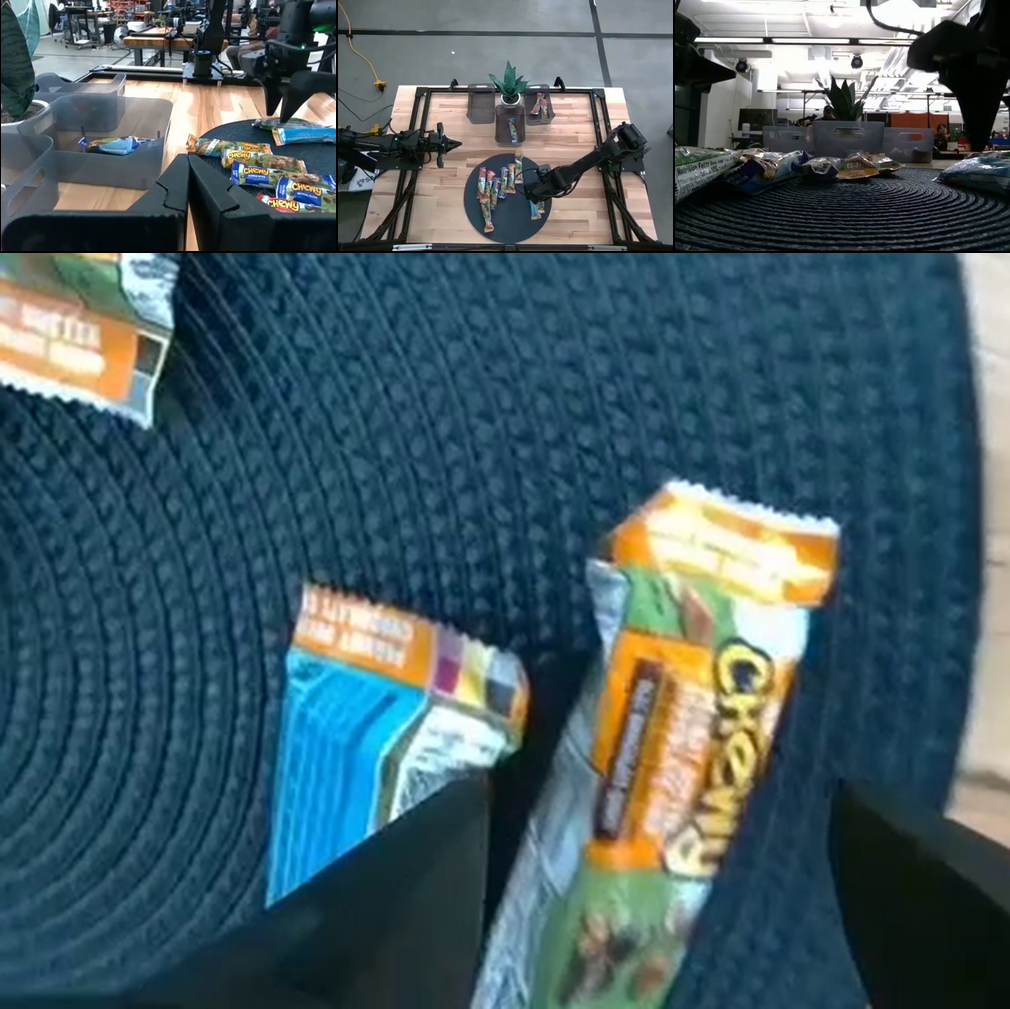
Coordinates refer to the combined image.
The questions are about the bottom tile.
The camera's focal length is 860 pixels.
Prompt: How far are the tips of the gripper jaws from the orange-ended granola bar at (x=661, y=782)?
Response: 4 mm

